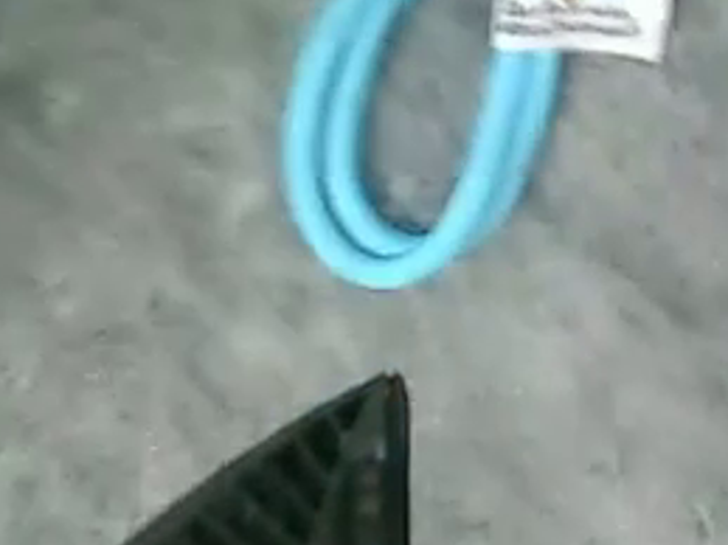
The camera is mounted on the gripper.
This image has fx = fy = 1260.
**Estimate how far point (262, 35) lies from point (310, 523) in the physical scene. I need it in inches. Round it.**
5 inches

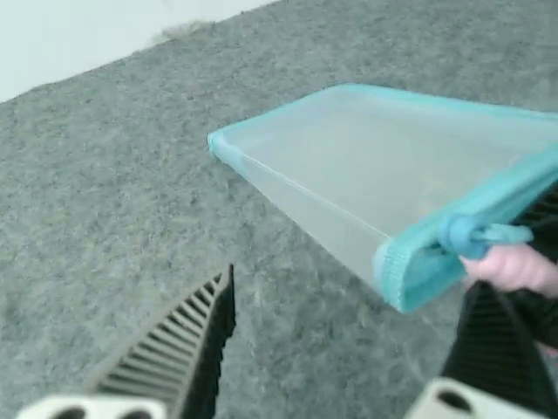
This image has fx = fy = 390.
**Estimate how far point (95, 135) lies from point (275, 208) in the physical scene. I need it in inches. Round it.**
8 inches

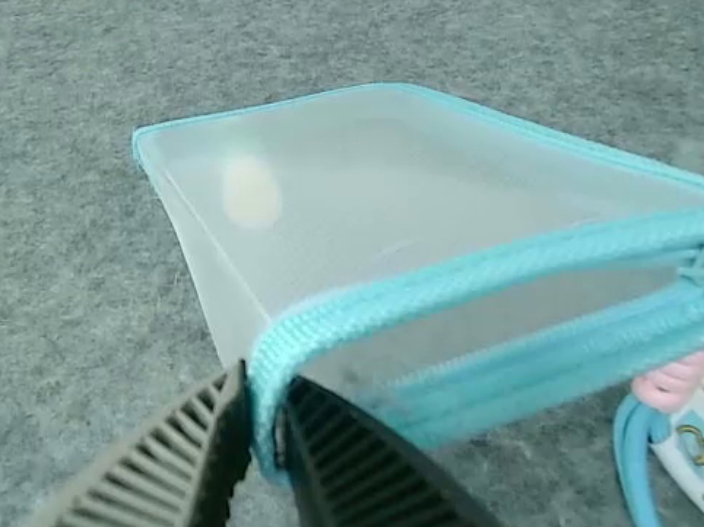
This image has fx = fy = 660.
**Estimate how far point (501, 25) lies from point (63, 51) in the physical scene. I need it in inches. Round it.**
10 inches

